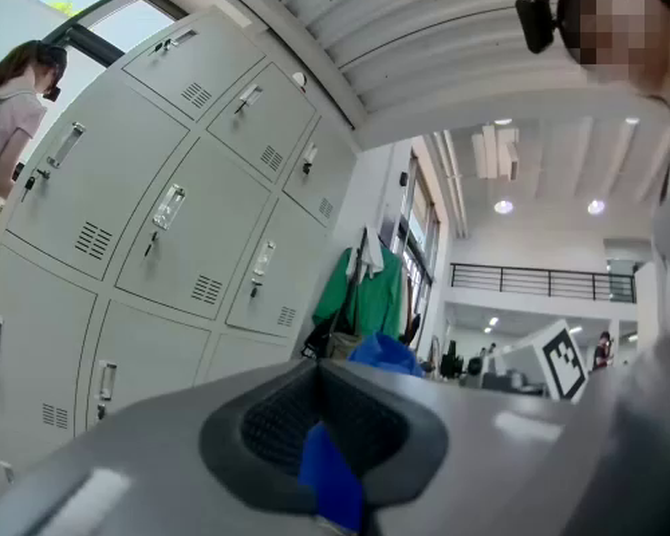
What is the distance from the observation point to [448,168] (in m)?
4.09

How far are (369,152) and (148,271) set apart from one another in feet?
7.08

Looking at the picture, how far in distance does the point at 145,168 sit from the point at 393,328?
57.24 inches

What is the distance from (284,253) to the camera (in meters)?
0.65

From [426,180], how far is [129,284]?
206.28 inches

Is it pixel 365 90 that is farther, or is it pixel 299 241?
pixel 365 90

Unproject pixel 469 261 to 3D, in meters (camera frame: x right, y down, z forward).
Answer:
(3.914, -0.148, 5.399)

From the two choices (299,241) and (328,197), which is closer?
(299,241)

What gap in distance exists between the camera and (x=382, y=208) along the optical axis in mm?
2140

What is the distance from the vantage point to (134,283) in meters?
0.32

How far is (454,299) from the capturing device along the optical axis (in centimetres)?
544.8

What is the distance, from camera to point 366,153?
6.215 ft

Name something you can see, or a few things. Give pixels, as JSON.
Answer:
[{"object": "cloth", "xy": [330, 480]}]

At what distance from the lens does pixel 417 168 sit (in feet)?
13.12

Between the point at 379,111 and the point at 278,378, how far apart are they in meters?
2.12

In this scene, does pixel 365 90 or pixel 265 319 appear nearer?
pixel 265 319

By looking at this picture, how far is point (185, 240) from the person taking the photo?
0.41m

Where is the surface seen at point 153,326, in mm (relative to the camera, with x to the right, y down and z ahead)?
(-423, 144, 359)
